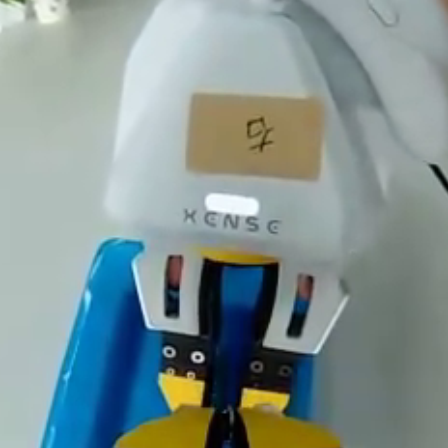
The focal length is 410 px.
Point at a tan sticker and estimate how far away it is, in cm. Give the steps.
Location: (244, 136)
Edges: (190, 132), (323, 140)
Span in pixels = √((323 - 190)² + (140 - 132)²) = 133 px
True span ≈ 2.5 cm
Distance = focal length × true span / span in pixels = 410 × 2.5 / 133 = 7.7 cm
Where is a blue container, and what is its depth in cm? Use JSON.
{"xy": [107, 396], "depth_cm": 21.5}
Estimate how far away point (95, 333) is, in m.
0.21
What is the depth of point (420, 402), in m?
0.22
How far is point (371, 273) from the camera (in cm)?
27.7
